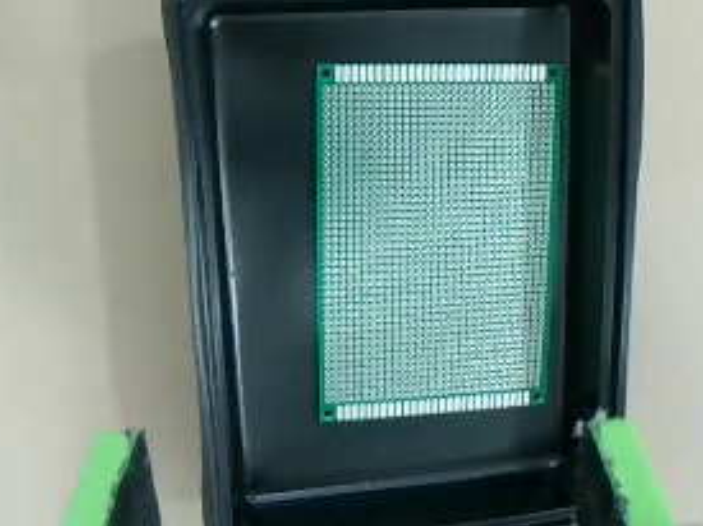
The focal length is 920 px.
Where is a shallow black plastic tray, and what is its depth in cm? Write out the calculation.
Pixel: (300, 494)
Edge pixels: (189, 274), (630, 238)
Span in the image = sqrt((630 - 189)**2 + (274 - 238)**2) = 442 px
Real span ~ 13.4 cm
Depth = focal length * real span / span in the image = 920 * 13.4 / 442 = 27.9 cm
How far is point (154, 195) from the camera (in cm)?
28.2
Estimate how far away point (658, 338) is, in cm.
32.3
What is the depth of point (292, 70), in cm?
27.7
